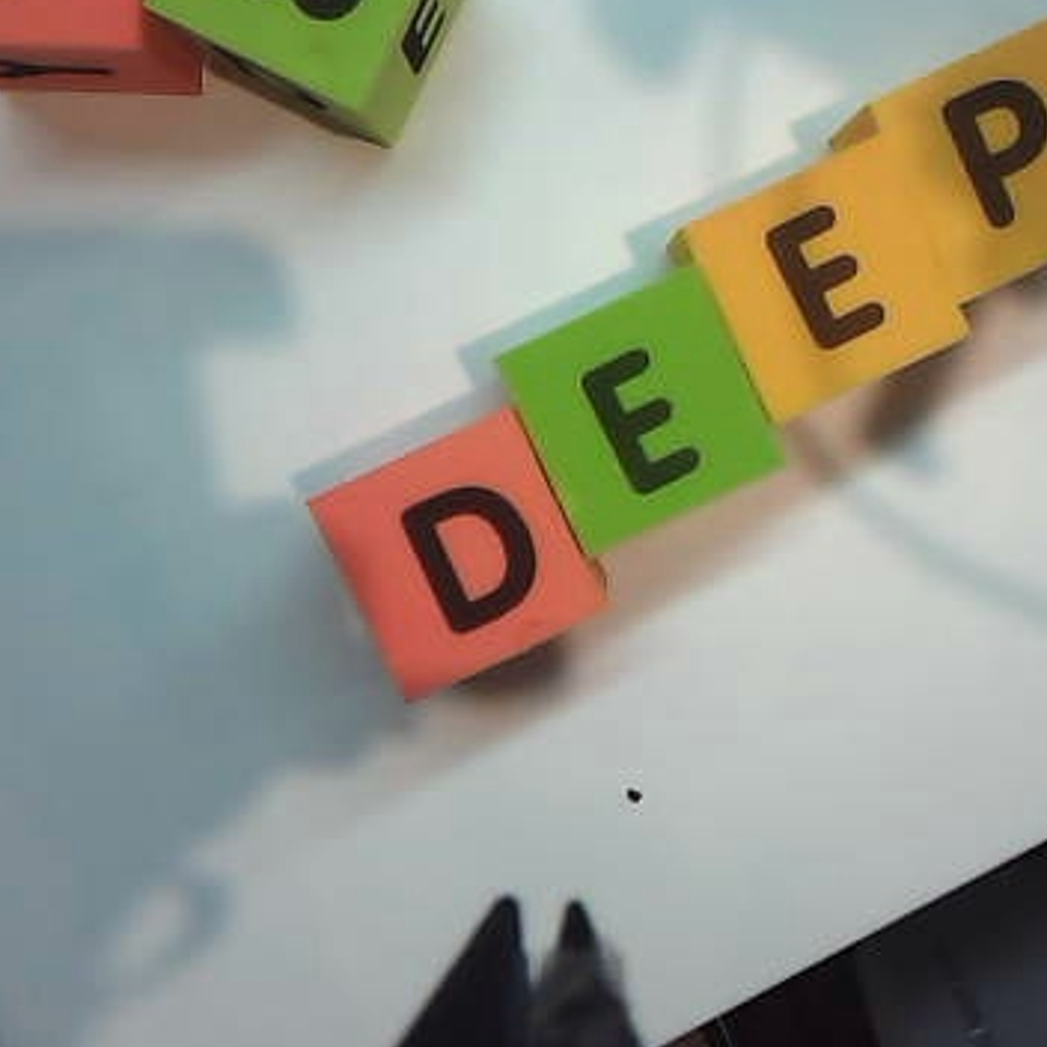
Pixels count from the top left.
> what depth is the green block seen at (638, 403) at
In millimetres, please.
302
> Grasp planning: width of the green block seen at (638, 403), in millimetres?
49
